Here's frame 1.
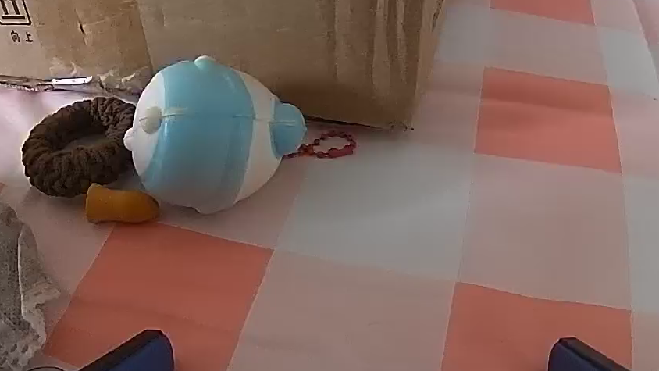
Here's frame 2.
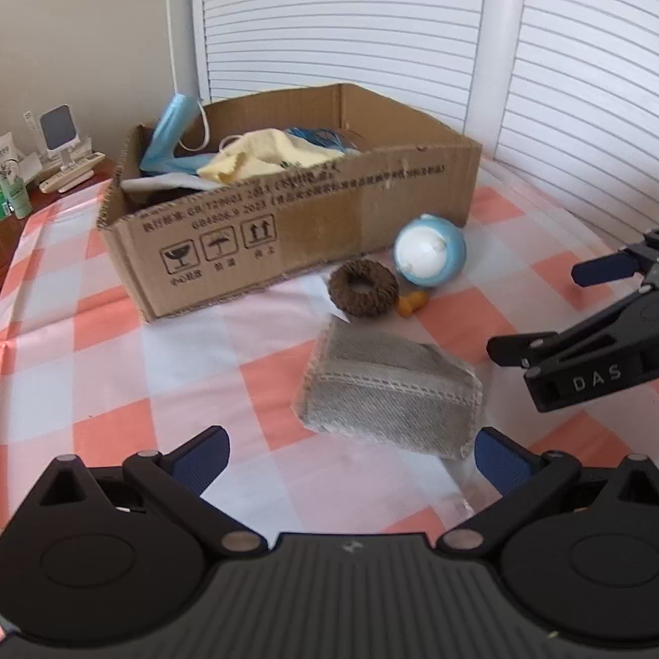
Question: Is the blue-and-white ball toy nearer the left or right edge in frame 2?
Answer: right

